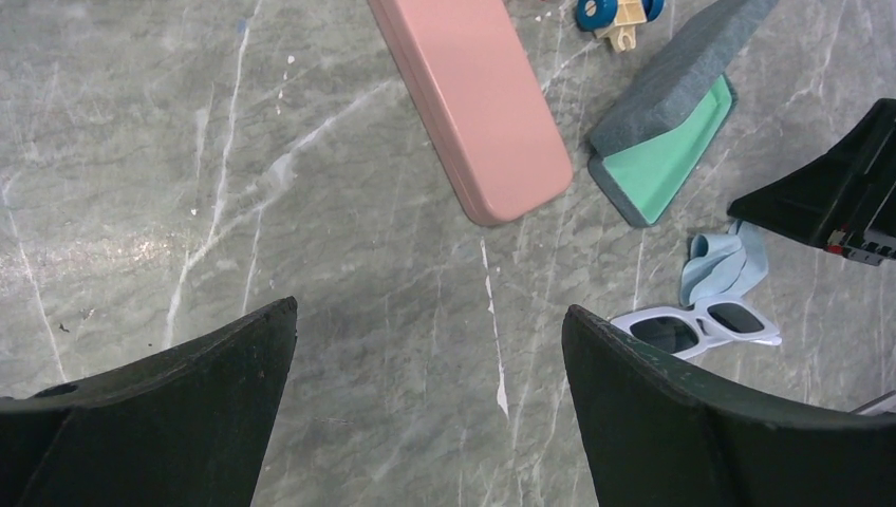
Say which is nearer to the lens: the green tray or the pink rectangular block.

the pink rectangular block

